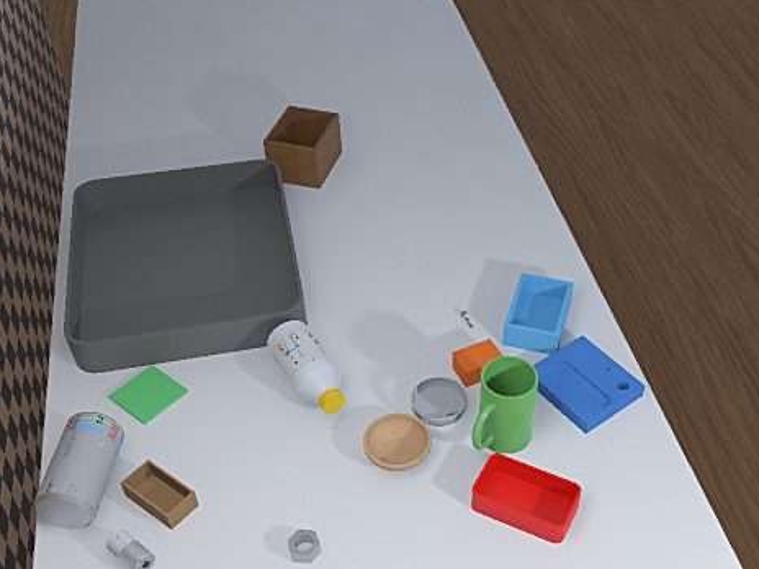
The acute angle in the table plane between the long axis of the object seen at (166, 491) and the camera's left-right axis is 39 degrees.
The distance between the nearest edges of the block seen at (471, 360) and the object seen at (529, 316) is 0.024 metres.
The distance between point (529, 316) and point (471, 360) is 0.134 metres.
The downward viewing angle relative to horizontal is 42 degrees.
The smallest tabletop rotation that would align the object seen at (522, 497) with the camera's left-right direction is 29 degrees.
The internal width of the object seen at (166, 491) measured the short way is 0.036 metres.
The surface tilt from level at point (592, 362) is 0 degrees.
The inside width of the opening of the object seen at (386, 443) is 0.074 metres.
